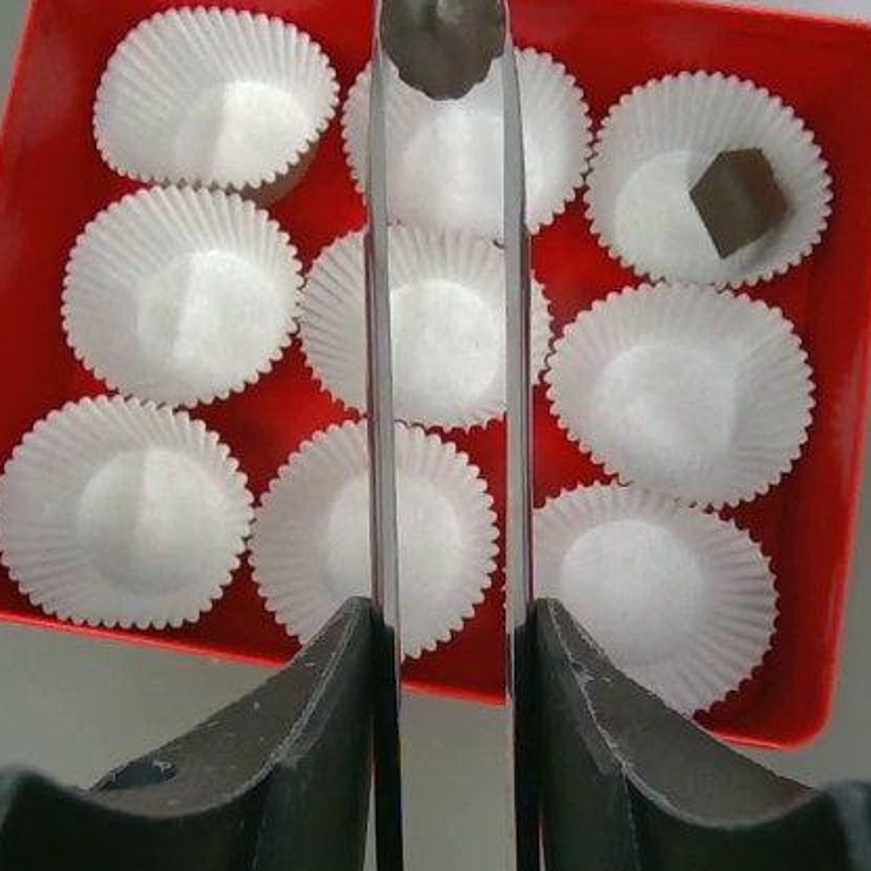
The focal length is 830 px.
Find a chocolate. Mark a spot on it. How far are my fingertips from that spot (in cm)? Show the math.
Where the fingertips would meet: at (457, 618), depth ≈ 14.9 cm
Chocolate: at (737, 196), depth ≈ 26.1 cm
Ahead = object depth - fingertip depth = 26.1 - 14.9 = 11.2 cm
Right of the fingertips ≈ 8.6 cm
Down from the fingertips ≈ -11.9 cm
Distance = sqrt(ahead^2 + right^2 + down^2) = sqrt(11.2^2 + 8.6^2 + (-11.9)^2) = 18.5 cm
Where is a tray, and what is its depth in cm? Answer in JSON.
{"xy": [9, 372], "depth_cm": 24.5}
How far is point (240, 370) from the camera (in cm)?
26.2
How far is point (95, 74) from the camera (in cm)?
26.4
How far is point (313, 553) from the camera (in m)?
0.264
